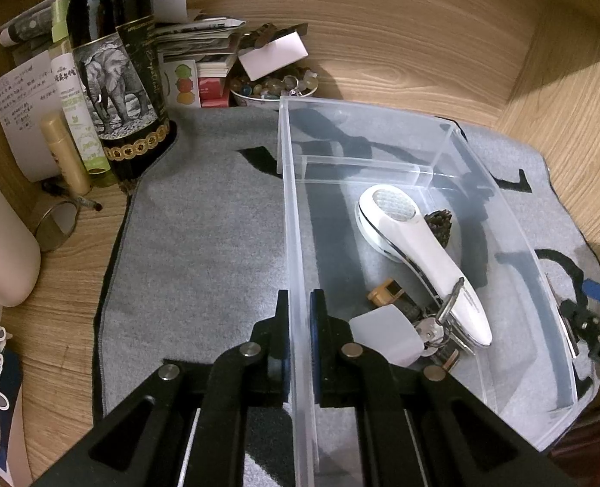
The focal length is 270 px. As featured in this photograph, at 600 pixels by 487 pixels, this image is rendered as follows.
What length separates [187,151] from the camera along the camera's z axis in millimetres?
229

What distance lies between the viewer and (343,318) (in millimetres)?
168

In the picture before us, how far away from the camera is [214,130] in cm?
24.4

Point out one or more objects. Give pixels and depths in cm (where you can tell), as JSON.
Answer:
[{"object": "small tan block", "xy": [385, 291], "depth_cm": 16.5}, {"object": "ring", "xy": [55, 224]}, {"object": "clear plastic bin", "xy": [295, 229]}, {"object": "grey mat", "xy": [200, 254], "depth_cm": 18.4}, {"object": "dark wine bottle", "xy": [119, 65], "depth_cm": 11.8}]

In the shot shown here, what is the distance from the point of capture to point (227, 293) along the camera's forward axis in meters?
0.171

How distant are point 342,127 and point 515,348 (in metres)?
0.231

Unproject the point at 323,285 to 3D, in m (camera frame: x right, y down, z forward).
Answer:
(0.016, 0.029, 0.180)

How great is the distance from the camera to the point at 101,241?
0.625 feet

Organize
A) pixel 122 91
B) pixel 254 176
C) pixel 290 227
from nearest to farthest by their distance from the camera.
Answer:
1. pixel 290 227
2. pixel 122 91
3. pixel 254 176

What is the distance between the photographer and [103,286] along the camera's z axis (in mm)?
166

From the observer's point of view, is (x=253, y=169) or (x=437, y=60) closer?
(x=253, y=169)

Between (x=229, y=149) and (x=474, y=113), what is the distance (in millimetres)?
460

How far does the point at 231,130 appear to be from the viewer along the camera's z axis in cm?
24.8

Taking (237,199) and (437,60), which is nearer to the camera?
(237,199)

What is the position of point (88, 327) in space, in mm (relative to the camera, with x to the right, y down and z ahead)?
(-162, 67, 147)

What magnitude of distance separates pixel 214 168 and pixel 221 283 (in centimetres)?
11.5

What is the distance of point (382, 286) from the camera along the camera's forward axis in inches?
6.57

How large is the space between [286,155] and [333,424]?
159mm
